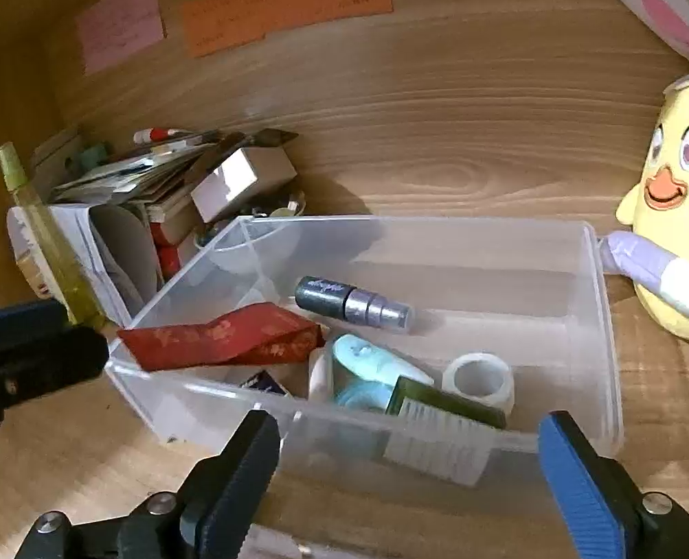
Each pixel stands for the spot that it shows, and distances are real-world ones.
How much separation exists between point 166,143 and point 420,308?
304mm

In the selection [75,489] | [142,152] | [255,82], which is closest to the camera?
[75,489]

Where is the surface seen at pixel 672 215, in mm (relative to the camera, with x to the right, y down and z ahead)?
(180, -41, 183)

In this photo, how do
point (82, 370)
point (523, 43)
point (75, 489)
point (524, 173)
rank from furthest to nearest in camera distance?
point (524, 173)
point (523, 43)
point (75, 489)
point (82, 370)

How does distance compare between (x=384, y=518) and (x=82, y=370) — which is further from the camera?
(x=384, y=518)

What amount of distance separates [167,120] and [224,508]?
17.89 inches

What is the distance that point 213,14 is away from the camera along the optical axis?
1.118ft

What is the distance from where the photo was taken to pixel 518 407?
0.719ft

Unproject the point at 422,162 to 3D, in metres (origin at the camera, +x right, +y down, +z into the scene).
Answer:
(0.067, -0.104, 0.360)

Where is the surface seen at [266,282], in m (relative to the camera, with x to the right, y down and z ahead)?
(-0.065, 0.002, 0.353)

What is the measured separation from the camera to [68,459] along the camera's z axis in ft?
0.844

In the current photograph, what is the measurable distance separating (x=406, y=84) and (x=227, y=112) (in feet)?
0.606

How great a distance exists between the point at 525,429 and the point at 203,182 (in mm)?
324

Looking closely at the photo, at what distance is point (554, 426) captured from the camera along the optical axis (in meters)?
0.096

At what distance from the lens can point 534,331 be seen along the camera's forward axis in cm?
26.5

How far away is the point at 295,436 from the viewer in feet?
0.593

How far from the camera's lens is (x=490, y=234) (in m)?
0.256

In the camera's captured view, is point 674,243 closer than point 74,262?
Yes

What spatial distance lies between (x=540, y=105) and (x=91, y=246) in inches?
15.45

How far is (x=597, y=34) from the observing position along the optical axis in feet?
0.786

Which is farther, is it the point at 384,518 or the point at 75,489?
the point at 75,489

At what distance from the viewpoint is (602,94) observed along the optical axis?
26.4 centimetres

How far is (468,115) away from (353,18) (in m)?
0.128
